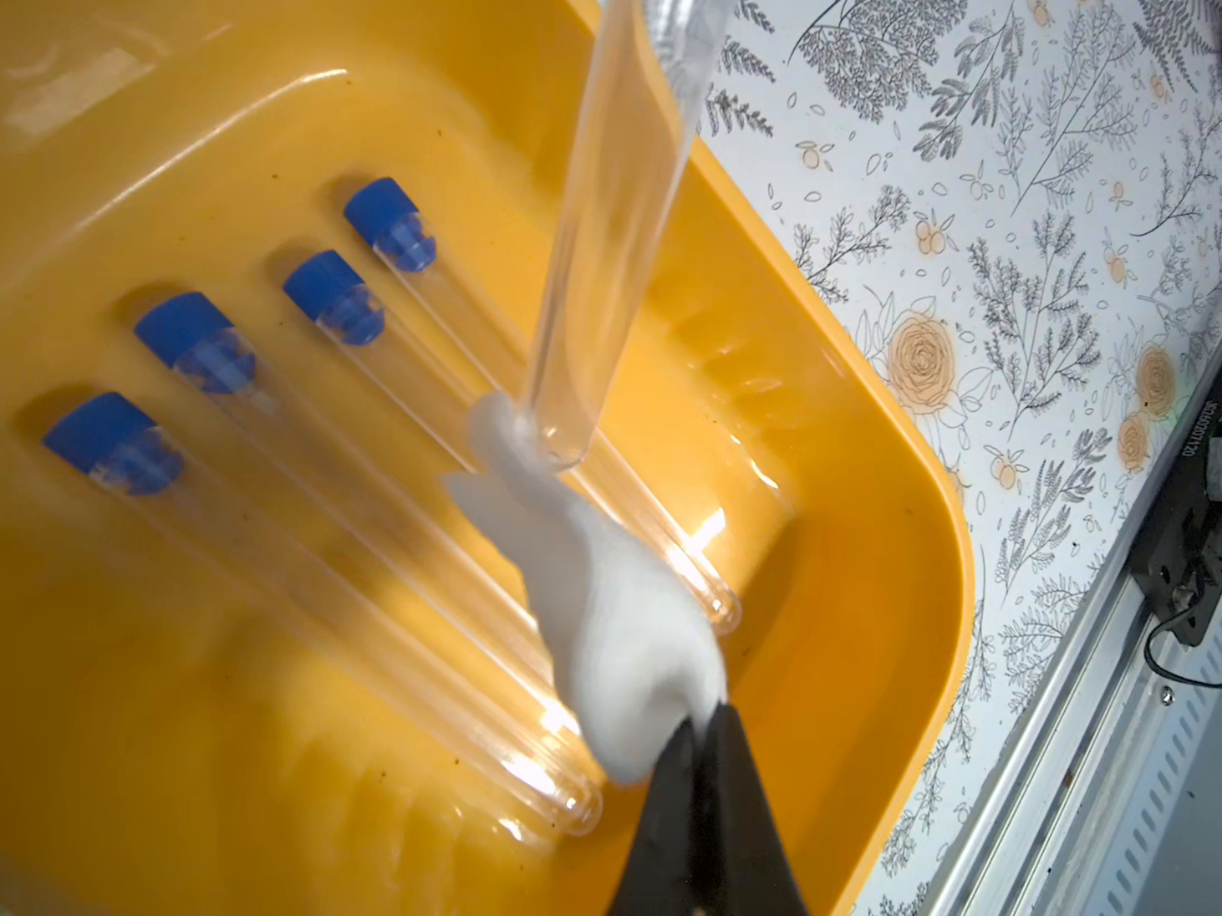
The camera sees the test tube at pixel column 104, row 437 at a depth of 11.9 centimeters.
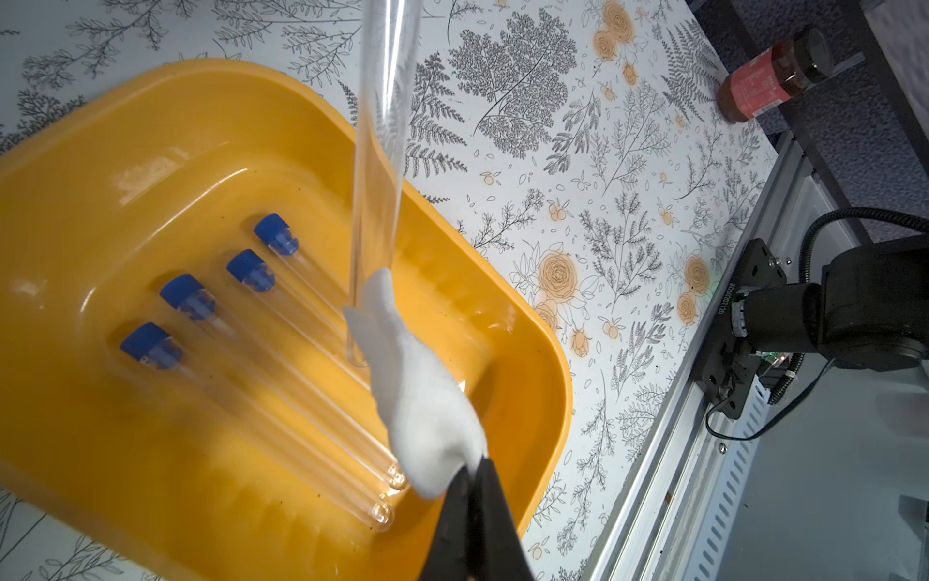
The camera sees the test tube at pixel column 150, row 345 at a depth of 15.2 centimeters.
